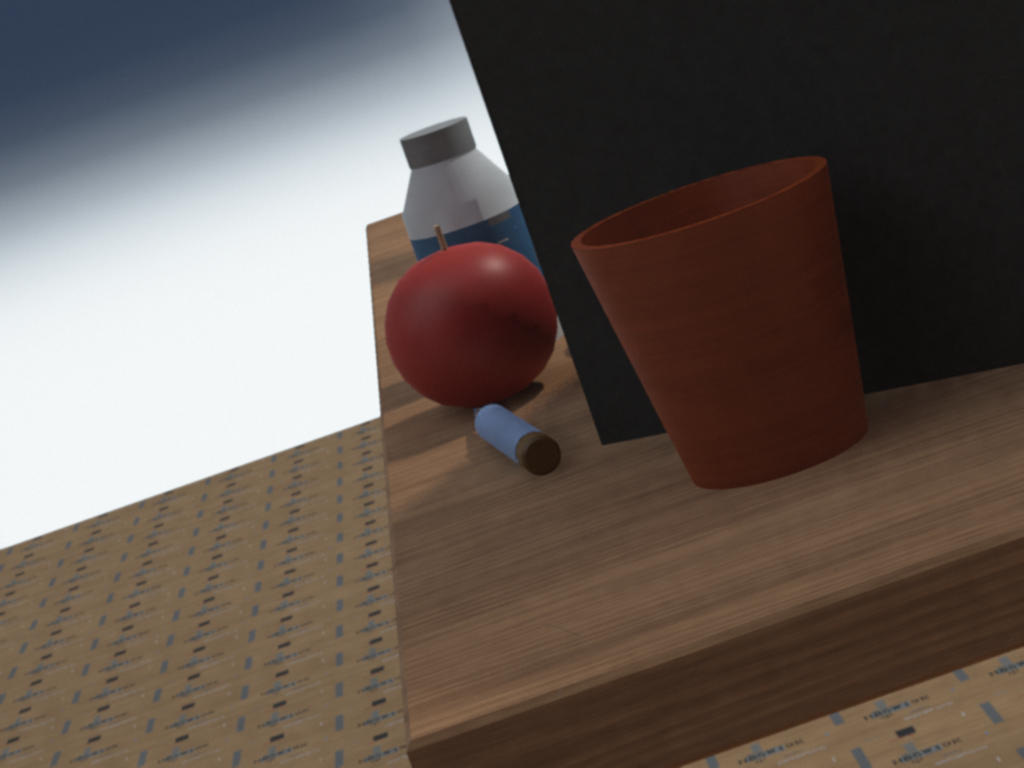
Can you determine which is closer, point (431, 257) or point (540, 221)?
point (540, 221)

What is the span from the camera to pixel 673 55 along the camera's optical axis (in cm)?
78.6

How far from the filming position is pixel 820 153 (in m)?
0.774

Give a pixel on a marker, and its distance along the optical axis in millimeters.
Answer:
[517,439], 842 millimeters

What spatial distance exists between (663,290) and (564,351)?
309mm

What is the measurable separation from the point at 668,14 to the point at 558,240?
0.292 feet

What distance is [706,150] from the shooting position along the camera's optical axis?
0.792 m

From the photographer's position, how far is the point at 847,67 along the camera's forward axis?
760 millimetres

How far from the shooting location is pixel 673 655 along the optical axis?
61.8cm

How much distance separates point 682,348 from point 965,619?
14.0 centimetres

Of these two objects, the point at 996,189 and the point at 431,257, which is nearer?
the point at 996,189

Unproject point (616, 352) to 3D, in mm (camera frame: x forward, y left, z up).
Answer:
(832, -35, 11)

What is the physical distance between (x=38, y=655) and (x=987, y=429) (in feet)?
13.082

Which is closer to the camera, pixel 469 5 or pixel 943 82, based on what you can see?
pixel 943 82

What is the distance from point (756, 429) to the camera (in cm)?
72.9

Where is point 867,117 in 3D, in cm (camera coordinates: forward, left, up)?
(76.3, -10.9, 8.2)

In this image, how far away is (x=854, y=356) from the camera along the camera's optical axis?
0.744m

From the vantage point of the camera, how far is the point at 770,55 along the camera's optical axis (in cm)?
77.1
